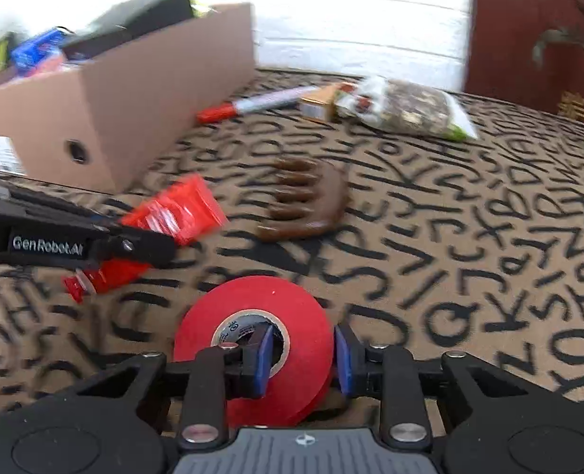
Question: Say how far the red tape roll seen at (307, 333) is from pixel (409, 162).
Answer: The straight-line distance between the red tape roll seen at (307, 333) and pixel (409, 162) is 21.3 cm.

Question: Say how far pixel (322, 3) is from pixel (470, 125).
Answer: The straight-line distance between pixel (322, 3) and pixel (470, 125) is 31.6 cm.

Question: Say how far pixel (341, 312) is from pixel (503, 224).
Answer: The straight-line distance between pixel (341, 312) and pixel (503, 224) is 14.4 cm.

